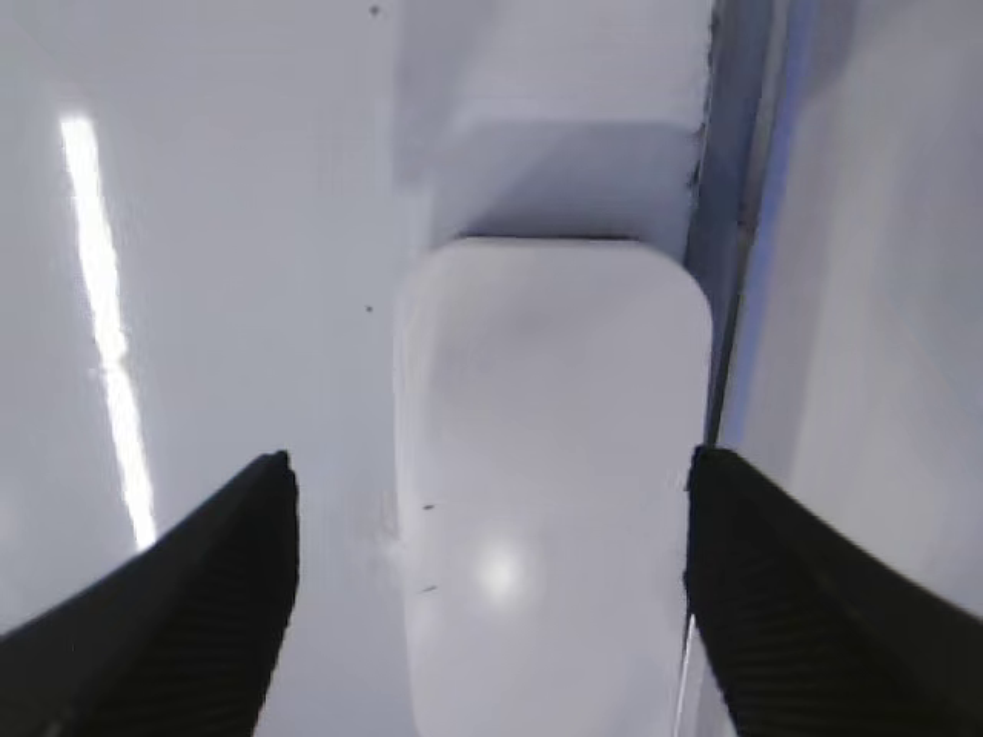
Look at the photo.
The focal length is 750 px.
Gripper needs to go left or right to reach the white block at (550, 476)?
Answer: That's right.
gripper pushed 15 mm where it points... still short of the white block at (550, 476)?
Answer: yes
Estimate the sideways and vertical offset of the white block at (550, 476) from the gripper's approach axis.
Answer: You'd move 14 mm right and 20 mm down.
